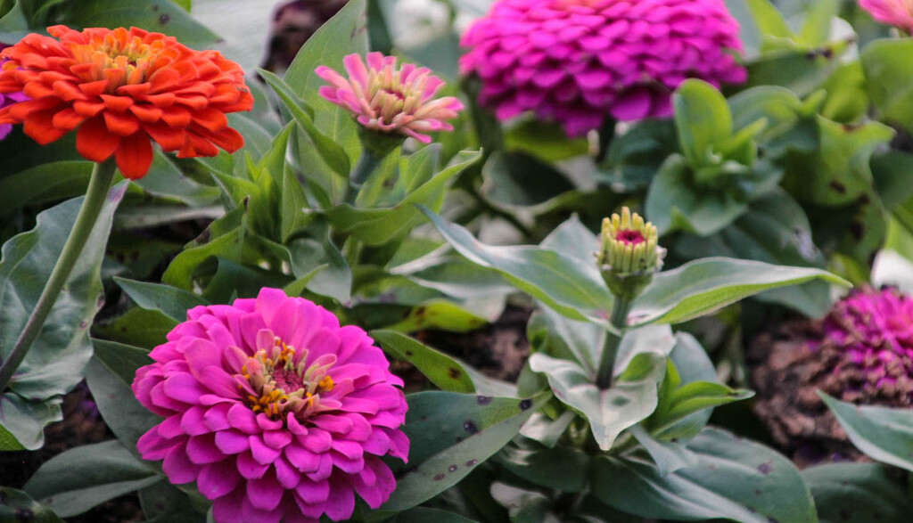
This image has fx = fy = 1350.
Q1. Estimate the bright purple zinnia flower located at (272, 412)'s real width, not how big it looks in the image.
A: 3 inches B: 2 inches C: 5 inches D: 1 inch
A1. A

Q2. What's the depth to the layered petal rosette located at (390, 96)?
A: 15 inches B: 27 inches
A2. A

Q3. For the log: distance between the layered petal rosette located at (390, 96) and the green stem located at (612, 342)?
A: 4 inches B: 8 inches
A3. A

